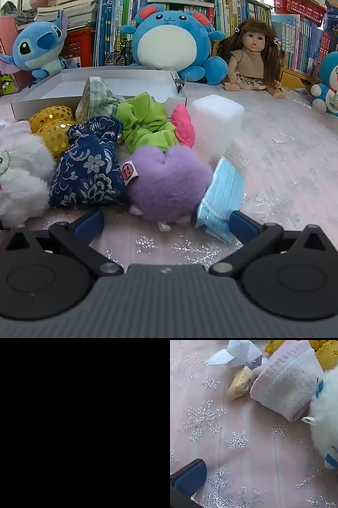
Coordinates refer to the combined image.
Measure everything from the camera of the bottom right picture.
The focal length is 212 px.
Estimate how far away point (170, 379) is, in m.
0.203
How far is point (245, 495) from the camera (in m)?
0.135
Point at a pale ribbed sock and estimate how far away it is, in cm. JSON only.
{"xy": [289, 383], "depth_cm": 15.6}
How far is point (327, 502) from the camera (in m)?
0.132
